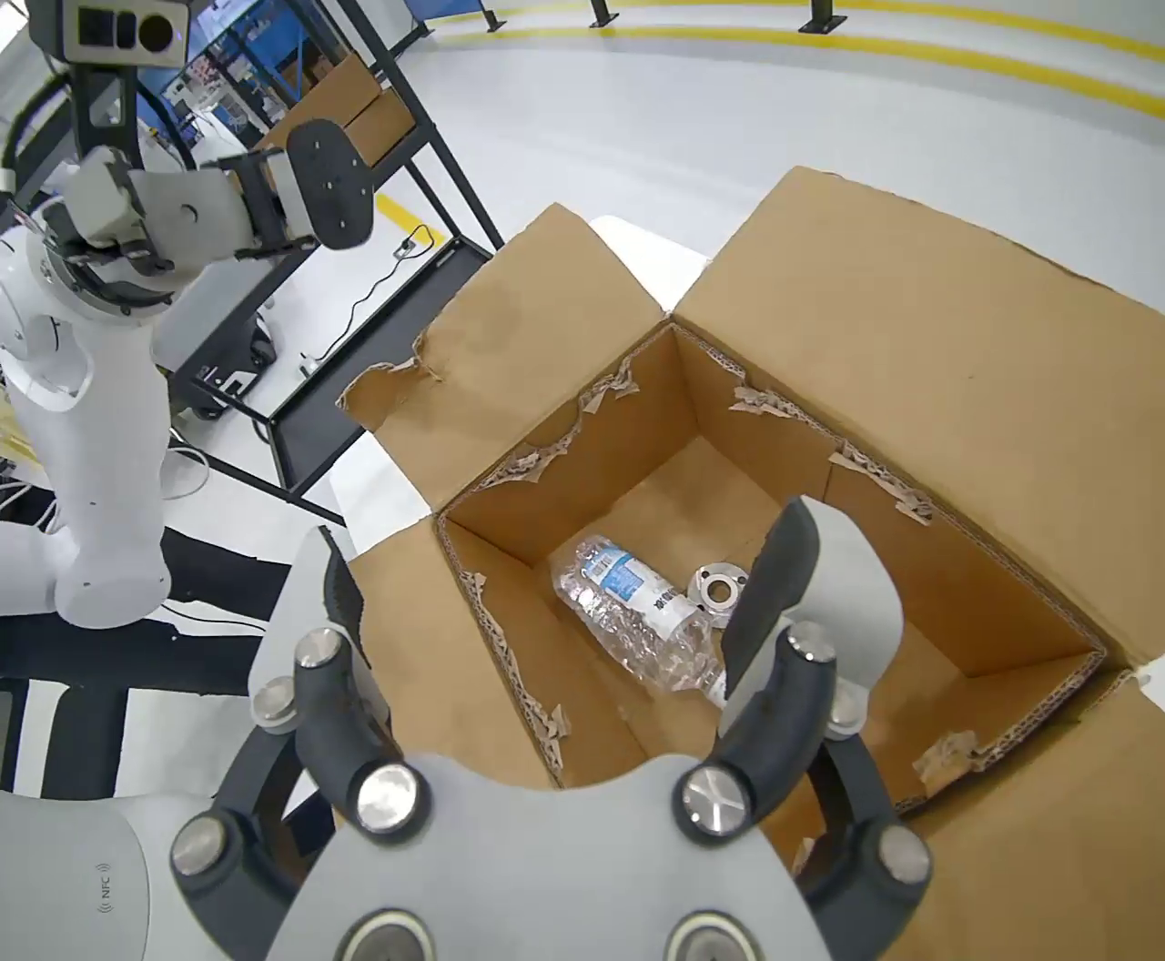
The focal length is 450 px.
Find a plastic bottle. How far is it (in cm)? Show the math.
Pixel: (644, 622)
Opposite edges: (618, 660), (679, 591)
Apparent size = sqrt((679 - 618)^2 + (660 - 591)^2) = 92 px
Physical size: about 7.3 cm
Depth = focal length * physical size / apparent size = 450 * 7.3 / 92 = 35.7 cm
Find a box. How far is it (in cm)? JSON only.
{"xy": [867, 351], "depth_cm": 23.7}
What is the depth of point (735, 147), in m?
1.589
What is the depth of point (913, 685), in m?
0.299
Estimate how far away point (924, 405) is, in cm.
21.5
